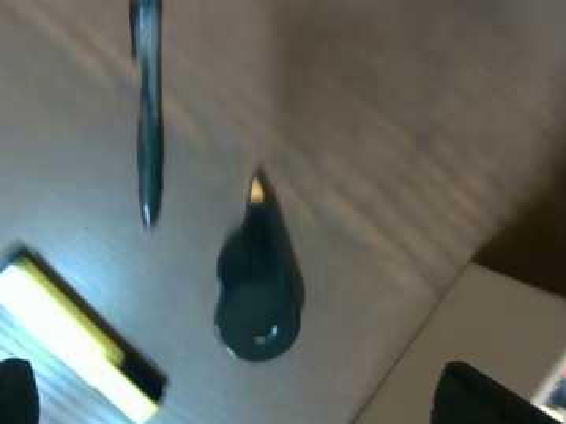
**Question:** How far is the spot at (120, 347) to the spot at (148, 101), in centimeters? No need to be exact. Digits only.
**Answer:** 14

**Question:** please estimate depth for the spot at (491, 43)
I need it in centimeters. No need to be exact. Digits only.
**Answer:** 29

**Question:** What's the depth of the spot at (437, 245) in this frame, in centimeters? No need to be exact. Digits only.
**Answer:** 30

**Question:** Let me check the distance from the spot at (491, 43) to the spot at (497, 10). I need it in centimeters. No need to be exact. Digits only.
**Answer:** 2

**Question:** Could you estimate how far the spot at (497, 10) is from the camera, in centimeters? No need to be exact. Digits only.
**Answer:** 29

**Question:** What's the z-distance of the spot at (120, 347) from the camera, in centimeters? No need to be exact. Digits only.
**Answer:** 28

